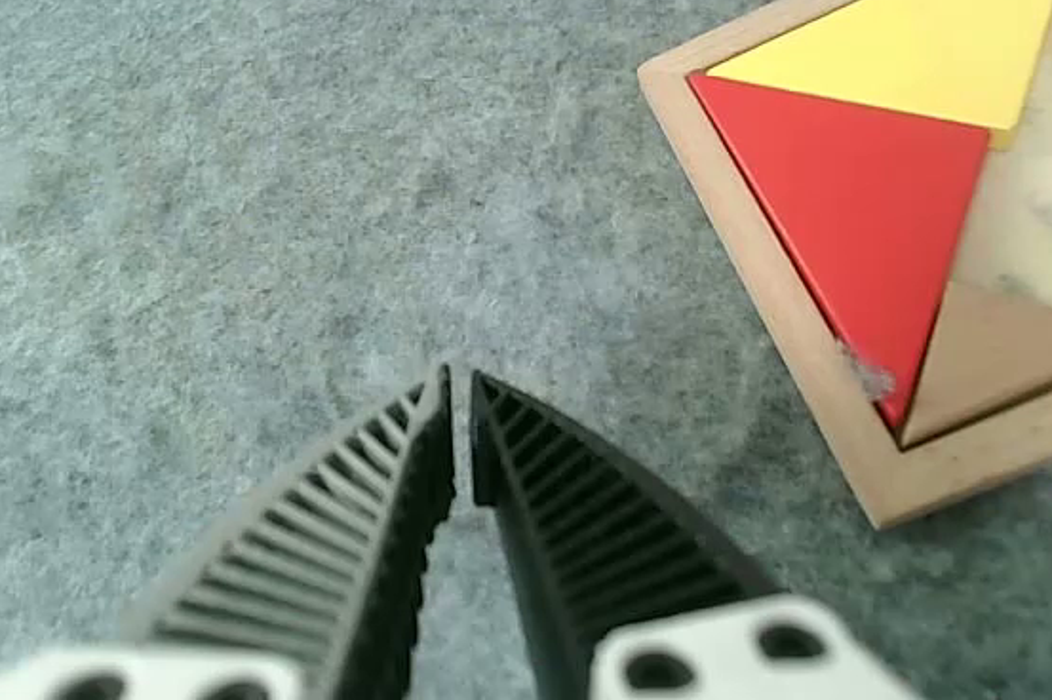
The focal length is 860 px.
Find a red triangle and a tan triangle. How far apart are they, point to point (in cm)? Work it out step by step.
Red triangle: pixel (864, 187), depth ≈ 18.2 cm
Tan triangle: pixel (999, 347), depth ≈ 16.0 cm
Difference across the image ≈ 3.5 cm
Depth difference = 18.2 - 16.0 = 2.2 cm
Distance = √(difference across the image² + depth difference²) = √(3.5² + 2.2²) = 4.1 cm
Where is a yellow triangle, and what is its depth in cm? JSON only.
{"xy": [946, 42], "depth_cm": 19.4}
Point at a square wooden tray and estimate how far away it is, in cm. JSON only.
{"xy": [898, 486], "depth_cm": 15.5}
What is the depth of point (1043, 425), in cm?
15.2
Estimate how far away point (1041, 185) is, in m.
0.179
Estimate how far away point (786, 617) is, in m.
0.076
